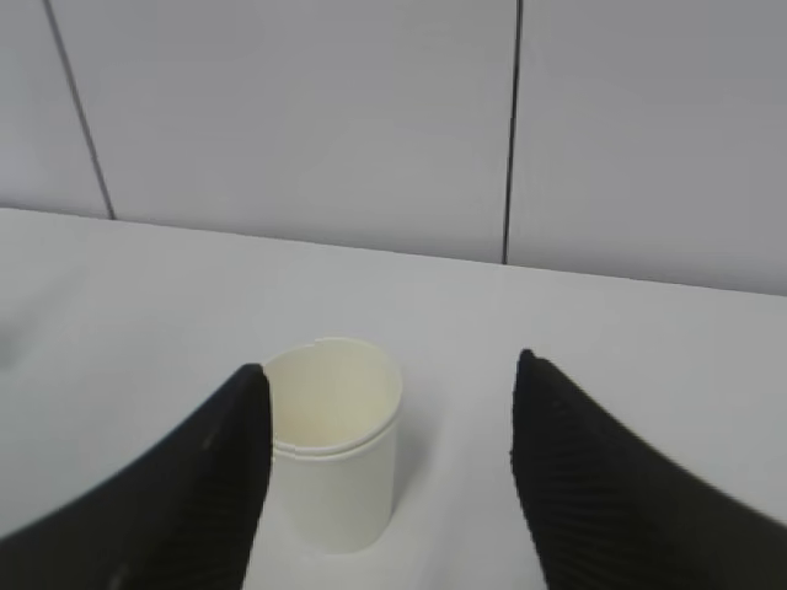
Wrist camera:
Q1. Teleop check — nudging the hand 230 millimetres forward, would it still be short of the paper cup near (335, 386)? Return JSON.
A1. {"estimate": false}

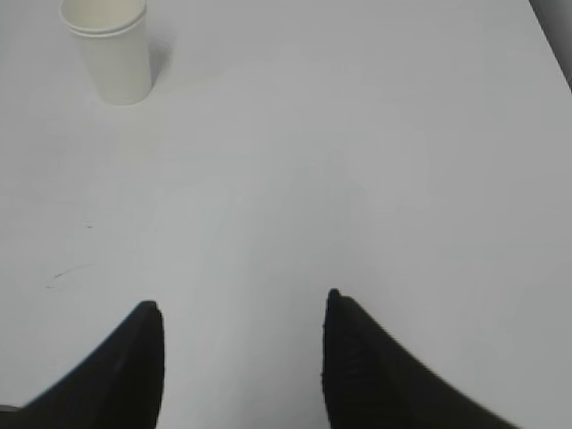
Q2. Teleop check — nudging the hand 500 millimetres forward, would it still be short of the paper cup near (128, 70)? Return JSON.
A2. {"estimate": false}

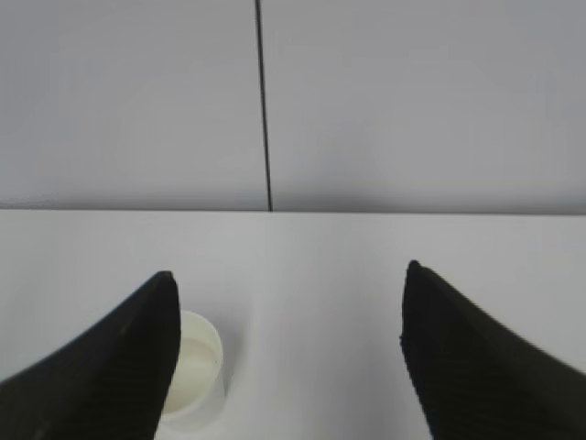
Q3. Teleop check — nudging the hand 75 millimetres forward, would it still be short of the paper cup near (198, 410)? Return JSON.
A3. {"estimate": true}

